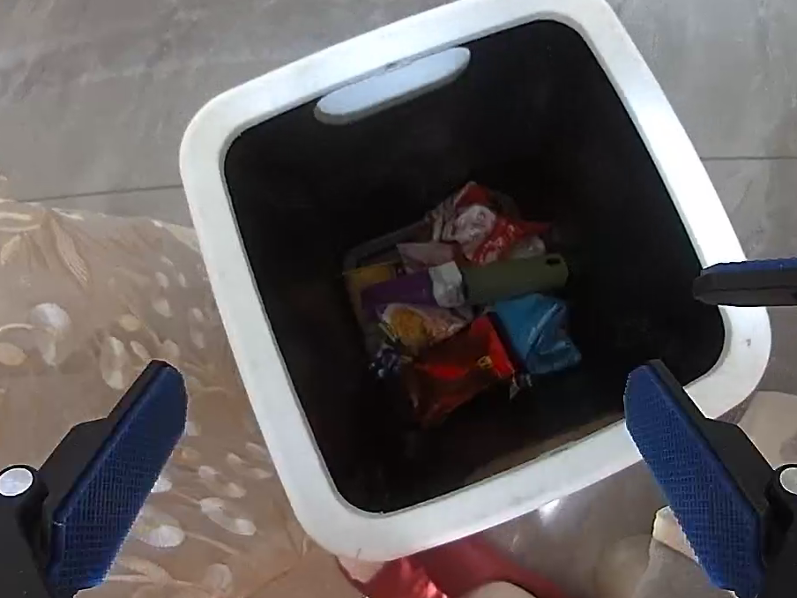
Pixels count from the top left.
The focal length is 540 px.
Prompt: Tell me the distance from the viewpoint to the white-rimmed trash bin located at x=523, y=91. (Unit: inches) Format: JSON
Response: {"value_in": 12.0}

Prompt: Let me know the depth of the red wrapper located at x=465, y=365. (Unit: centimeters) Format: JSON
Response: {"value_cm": 39.0}

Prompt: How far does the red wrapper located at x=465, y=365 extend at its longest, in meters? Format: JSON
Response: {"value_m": 0.083}

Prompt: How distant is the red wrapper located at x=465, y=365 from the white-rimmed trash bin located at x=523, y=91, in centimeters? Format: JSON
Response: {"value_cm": 20.2}

